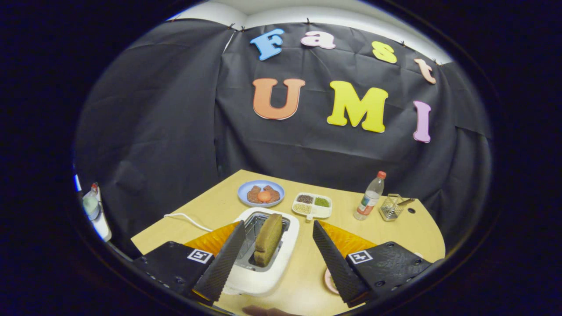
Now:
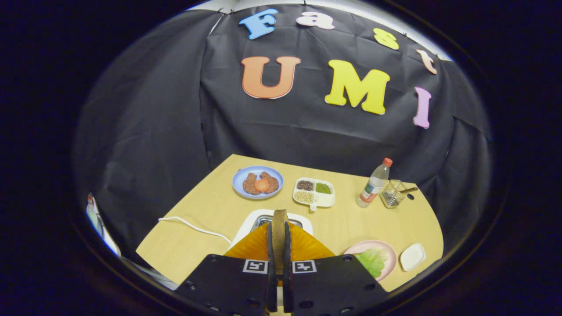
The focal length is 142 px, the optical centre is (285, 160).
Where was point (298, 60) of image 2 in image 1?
[303, 82]
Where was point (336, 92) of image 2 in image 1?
[337, 113]
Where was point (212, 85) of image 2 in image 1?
[226, 104]
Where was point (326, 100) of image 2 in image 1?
[328, 121]
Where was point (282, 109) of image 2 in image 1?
[288, 129]
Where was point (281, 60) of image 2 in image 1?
[288, 83]
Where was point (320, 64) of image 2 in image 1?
[323, 85]
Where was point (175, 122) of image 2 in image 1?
[190, 134]
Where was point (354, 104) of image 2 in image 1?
[354, 124]
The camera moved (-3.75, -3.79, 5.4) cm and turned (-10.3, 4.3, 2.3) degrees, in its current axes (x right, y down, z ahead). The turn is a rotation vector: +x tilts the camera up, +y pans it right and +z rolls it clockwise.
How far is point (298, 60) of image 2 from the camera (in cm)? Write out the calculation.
Same point in image 1: (303, 82)
Lens distortion: too large to triangulate
Depth ≈ 56.1 cm
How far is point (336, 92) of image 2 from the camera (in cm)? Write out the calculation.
Same point in image 1: (337, 113)
Lens distortion: too large to triangulate
Depth ≈ 63.3 cm
